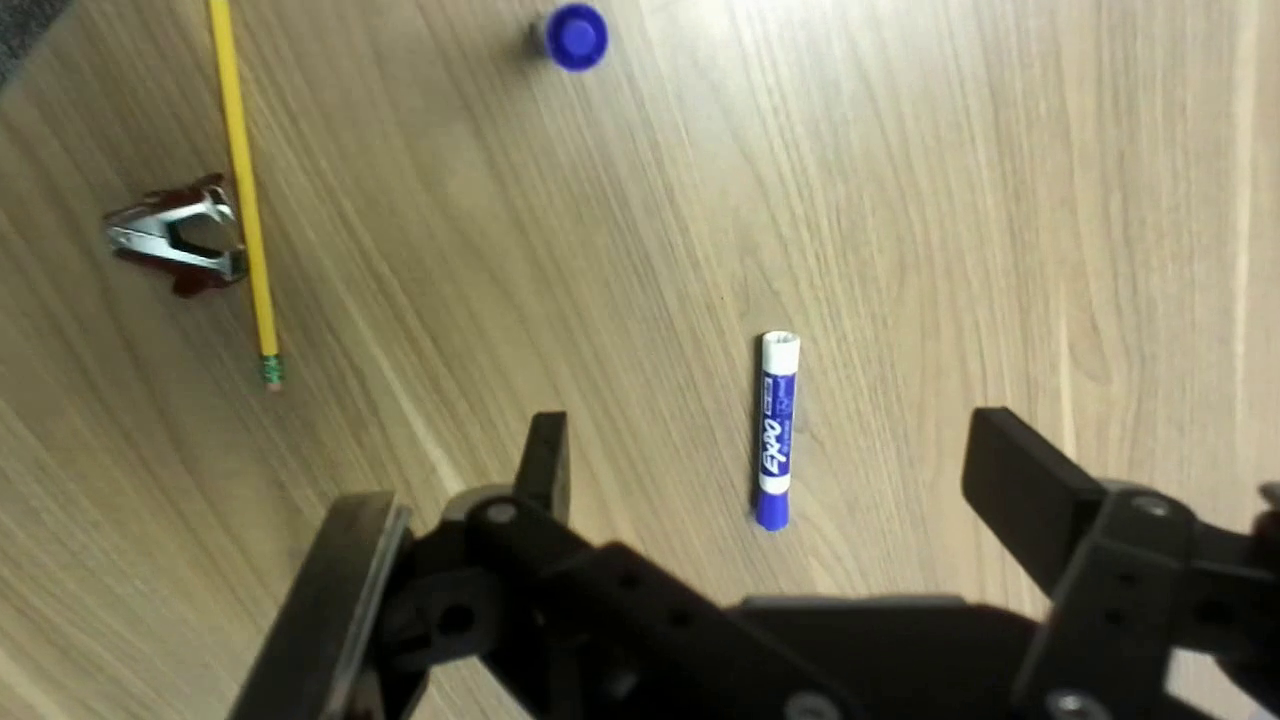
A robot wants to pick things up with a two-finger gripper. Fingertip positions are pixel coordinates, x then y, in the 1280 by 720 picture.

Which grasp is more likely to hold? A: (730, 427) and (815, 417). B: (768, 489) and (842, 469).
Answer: A

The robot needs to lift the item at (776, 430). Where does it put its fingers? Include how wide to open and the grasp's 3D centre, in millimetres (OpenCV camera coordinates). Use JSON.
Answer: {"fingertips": [[739, 439], [805, 433]], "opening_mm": 37, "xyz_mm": [72, 40, 406]}

